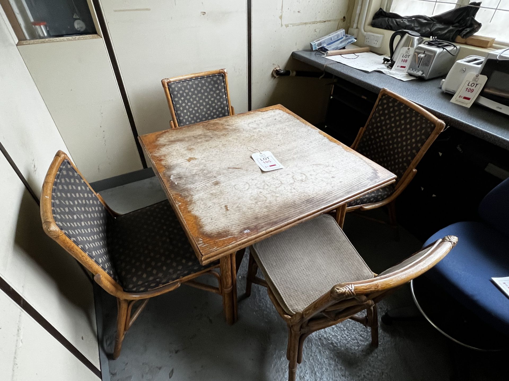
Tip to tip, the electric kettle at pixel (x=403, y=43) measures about 0.8 ft.
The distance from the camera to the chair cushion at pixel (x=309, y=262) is 3.8 ft.
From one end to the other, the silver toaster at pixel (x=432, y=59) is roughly 1.0 ft.
